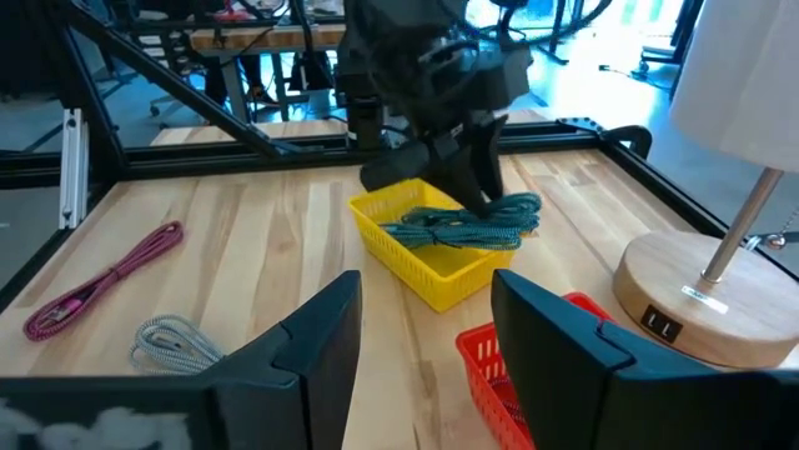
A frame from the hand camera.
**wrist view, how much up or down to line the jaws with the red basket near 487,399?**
Go 13.9 centimetres down.

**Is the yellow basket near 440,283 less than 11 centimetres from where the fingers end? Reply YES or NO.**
NO

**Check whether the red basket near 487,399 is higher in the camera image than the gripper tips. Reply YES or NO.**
NO.

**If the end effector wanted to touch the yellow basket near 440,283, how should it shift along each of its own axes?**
Move the gripper 2.4 centimetres right, 10.8 centimetres down and 20.0 centimetres forward.

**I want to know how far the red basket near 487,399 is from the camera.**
Roughly 25.6 centimetres from the viewpoint.

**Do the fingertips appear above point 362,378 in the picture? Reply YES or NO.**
YES.

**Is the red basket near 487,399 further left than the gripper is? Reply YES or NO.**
NO

